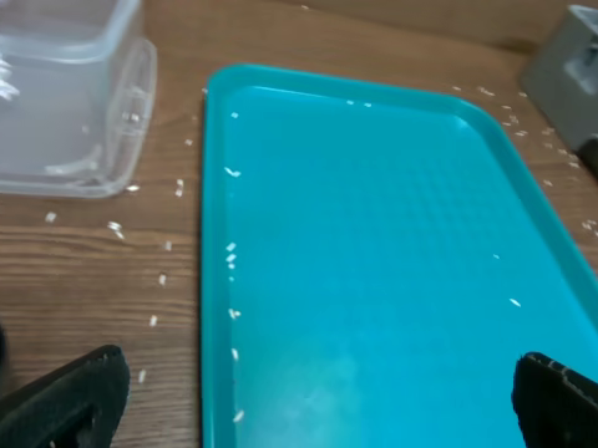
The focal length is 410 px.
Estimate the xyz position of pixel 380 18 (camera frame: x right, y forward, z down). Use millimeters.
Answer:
(113, 551, -285)

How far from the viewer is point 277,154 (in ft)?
1.086

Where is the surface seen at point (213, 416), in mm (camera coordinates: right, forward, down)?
(-40, 191, 90)

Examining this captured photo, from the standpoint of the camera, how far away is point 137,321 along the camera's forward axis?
8.84 inches

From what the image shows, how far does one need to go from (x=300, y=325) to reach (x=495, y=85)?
45.7 cm

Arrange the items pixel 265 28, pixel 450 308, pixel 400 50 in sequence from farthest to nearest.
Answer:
pixel 400 50
pixel 265 28
pixel 450 308

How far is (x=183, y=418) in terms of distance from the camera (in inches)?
7.88

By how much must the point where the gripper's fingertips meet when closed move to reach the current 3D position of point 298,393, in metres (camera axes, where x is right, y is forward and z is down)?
(-0.005, 0.122, 0.057)

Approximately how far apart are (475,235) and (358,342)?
0.151m

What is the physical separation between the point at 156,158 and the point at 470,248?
0.823 feet

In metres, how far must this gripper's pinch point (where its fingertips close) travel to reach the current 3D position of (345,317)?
0.161

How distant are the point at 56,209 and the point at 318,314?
17.3 centimetres

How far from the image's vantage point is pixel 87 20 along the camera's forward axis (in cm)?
35.9

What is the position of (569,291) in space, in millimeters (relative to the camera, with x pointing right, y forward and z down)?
(220, 313, 55)

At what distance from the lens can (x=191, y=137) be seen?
324 mm

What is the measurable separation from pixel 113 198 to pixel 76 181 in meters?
0.025

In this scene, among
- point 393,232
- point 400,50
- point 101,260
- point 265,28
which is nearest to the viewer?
point 101,260

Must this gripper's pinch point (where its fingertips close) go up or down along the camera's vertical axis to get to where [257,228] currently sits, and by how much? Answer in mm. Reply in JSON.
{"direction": "up", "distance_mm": 31}

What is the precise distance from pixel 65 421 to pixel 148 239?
19.1 cm

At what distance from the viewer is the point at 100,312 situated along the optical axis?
0.223 metres

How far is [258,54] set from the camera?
1.398 ft

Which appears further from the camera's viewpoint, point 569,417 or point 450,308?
point 450,308

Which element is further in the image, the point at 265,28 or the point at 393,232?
the point at 265,28

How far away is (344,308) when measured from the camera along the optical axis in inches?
10.10

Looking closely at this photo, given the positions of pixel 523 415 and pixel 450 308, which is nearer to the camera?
pixel 523 415

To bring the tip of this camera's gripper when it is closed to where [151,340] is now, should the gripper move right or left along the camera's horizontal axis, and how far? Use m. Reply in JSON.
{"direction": "left", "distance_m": 0.083}

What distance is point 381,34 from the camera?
0.533m
